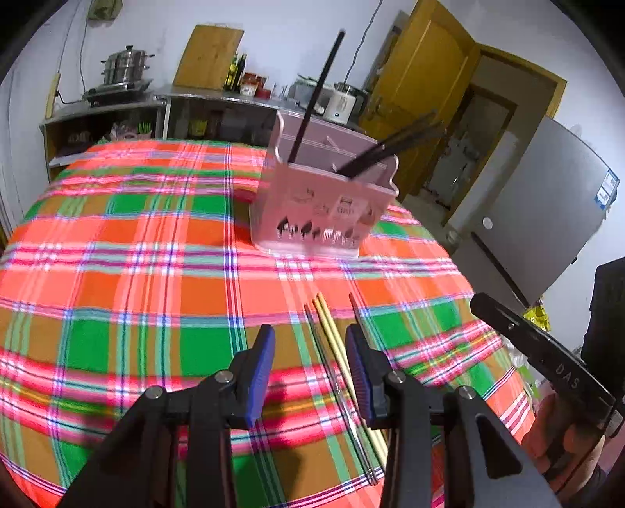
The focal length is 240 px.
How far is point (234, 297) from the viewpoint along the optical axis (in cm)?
21.4

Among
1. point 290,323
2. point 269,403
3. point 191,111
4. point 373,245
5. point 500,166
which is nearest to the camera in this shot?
point 269,403

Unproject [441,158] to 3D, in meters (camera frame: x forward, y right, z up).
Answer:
(2.923, 1.989, 1.653)

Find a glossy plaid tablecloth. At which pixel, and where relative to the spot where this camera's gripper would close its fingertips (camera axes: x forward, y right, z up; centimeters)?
(117, 274), offset (4.3, -18.0, 3.0)

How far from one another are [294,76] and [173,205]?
5.023 ft

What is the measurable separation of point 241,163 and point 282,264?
0.909 ft

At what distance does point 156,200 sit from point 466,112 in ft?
12.728

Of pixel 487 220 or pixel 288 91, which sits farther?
pixel 288 91

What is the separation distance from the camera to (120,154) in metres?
0.323

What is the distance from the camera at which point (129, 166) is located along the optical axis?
297 mm

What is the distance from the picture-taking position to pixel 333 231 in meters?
0.280

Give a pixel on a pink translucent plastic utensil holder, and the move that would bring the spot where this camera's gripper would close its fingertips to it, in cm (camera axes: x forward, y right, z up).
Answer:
(324, 207), offset (11.8, 1.7, 9.9)

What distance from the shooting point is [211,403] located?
0.063 metres

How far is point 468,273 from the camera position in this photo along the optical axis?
98.7 centimetres

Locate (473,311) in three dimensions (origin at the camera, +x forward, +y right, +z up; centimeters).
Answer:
(14.8, 12.4, -3.2)

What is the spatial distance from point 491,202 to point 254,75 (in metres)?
2.679

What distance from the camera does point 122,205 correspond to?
22.9 centimetres

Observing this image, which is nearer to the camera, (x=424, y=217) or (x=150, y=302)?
(x=150, y=302)

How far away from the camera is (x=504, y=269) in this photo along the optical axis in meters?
0.820
